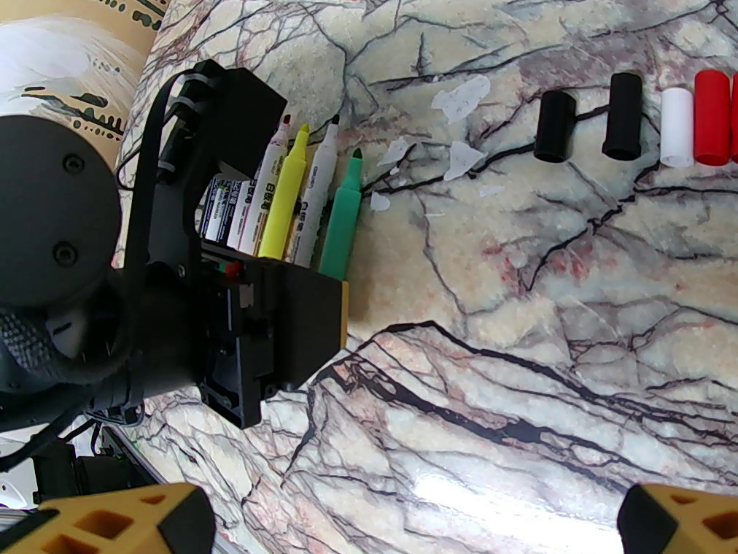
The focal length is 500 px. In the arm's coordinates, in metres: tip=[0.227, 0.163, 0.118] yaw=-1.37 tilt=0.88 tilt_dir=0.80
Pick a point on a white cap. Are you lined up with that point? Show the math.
White cap: at (675, 98)
Going straight down, the gripper lands at: (593, 409)
Offset right in the picture ≈ 0.050 m
Offset up in the picture ≈ 0.121 m
Picture right, in the arm's axes = (cos(yaw), sin(yaw)) = (cos(-1.37), sin(-1.37)) = (0.199, -0.980)
Picture up, in the arm's axes = (-sin(yaw), cos(yaw)) = (0.980, 0.199)
Move = offset right × picture right + offset up × picture up = 0.050 × (0.199, -0.980) + 0.121 × (0.980, 0.199) = (0.129, -0.025) m
New position = tip + move = (0.227, 0.163) + (0.129, -0.025) = (0.356, 0.138) m
Length of the move = √(0.129² + (-0.025)²) = 0.131 m
Lined up (within 0.02 m)? 0.131 ≥ 0.02, so no
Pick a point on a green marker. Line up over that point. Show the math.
Green marker: at (338, 241)
Going straight down, the gripper lands at: (593, 409)
Offset right in the picture ≈ -0.138 m
Offset up in the picture ≈ 0.087 m
Picture right, in the arm's axes = (cos(yaw), sin(yaw)) = (cos(-1.37), sin(-1.37)) = (0.199, -0.980)
Picture up, in the arm's axes = (-sin(yaw), cos(yaw)) = (0.980, 0.199)
Move = offset right × picture right + offset up × picture up = -0.138 × (0.199, -0.980) + 0.087 × (0.980, 0.199) = (0.058, 0.153) m
New position = tip + move = (0.227, 0.163) + (0.058, 0.153) = (0.285, 0.316) m
Length of the move = √(0.058² + 0.153²) = 0.164 m
Lined up before the move (within 0.02 m)? 0.164 ≥ 0.02, so no
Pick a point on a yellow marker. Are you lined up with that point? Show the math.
Yellow marker: at (293, 168)
Going straight down, the gripper lands at: (593, 409)
Offset right in the picture ≈ -0.183 m
Offset up in the picture ≈ 0.142 m
Picture right, in the arm's axes = (cos(yaw), sin(yaw)) = (cos(-1.37), sin(-1.37)) = (0.199, -0.980)
Picture up, in the arm's axes = (-sin(yaw), cos(yaw)) = (0.980, 0.199)
Move = offset right × picture right + offset up × picture up = -0.183 × (0.199, -0.980) + 0.142 × (0.980, 0.199) = (0.103, 0.208) m
New position = tip + move = (0.227, 0.163) + (0.103, 0.208) = (0.330, 0.371) m
Length of the move = √(0.103² + 0.208²) = 0.232 m
Lined up (within 0.02 m)? 0.232 ≥ 0.02, so no
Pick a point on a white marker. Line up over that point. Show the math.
White marker: at (329, 161)
Going straight down, the gripper lands at: (593, 409)
Offset right in the picture ≈ -0.152 m
Offset up in the picture ≈ 0.140 m
Picture right, in the arm's axes = (cos(yaw), sin(yaw)) = (cos(-1.37), sin(-1.37)) = (0.199, -0.980)
Picture up, in the arm's axes = (-sin(yaw), cos(yaw)) = (0.980, 0.199)
Move = offset right × picture right + offset up × picture up = -0.152 × (0.199, -0.980) + 0.140 × (0.980, 0.199) = (0.107, 0.177) m
New position = tip + move = (0.227, 0.163) + (0.107, 0.177) = (0.334, 0.340) m
Length of the move = √(0.107² + 0.177²) = 0.207 m
Lined up before the move (within 0.02 m)? 0.207 ≥ 0.02, so no
